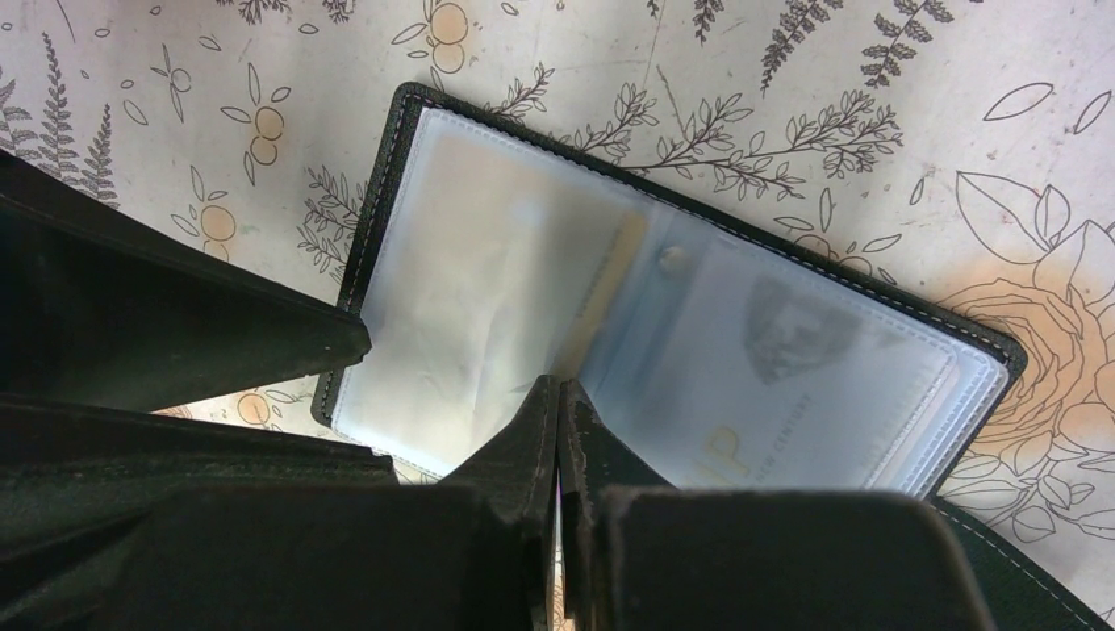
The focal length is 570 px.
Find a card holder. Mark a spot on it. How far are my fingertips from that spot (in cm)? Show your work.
Where the fingertips would meet: pixel (559, 392), depth: about 14.9 cm
Card holder: pixel (776, 375), depth: about 13.7 cm
Forward = object depth - fingertip depth = 13.7 - 14.9 = -1.2 cm
Right of the fingertips: about 5.2 cm
Down from the fingertips: about -0.5 cm
Straight-line distance = sqrt(forward^2 + right^2 + down^2) = sqrt((-1.2)^2 + 5.2^2 + (-0.5)^2) = 5.4 cm
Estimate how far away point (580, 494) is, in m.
0.073
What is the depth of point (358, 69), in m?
0.150
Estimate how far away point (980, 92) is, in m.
0.118
